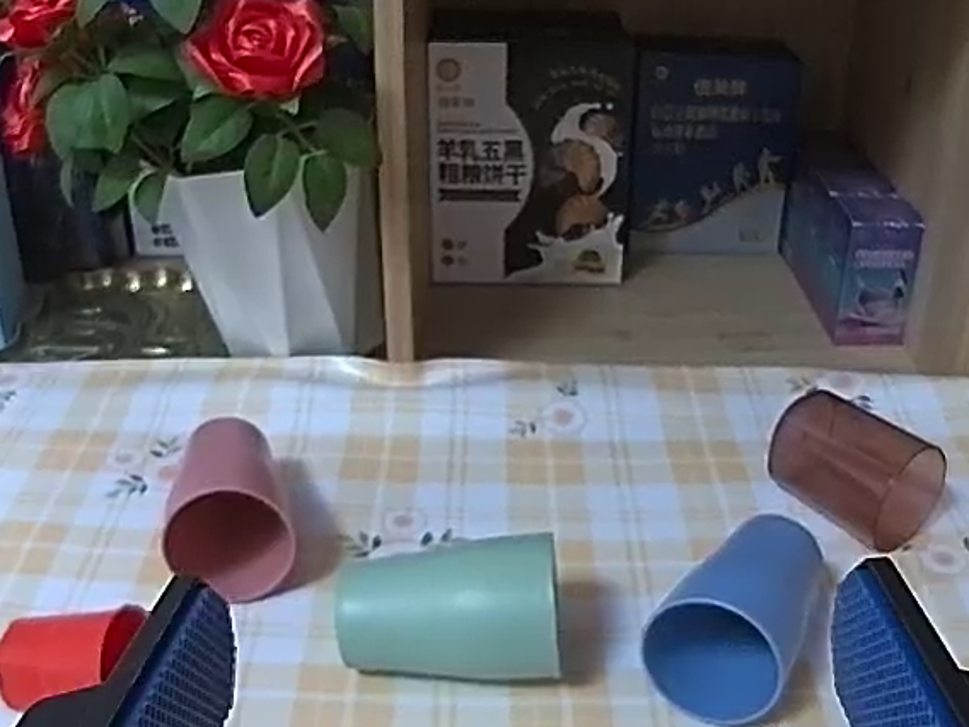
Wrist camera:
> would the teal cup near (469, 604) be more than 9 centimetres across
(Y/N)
N.
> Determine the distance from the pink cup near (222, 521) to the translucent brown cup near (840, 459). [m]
About 0.352 metres.
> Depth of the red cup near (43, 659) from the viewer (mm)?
About 426 millimetres.
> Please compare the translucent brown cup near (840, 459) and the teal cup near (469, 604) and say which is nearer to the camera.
The teal cup.
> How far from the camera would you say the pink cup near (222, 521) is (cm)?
About 56.1 centimetres.
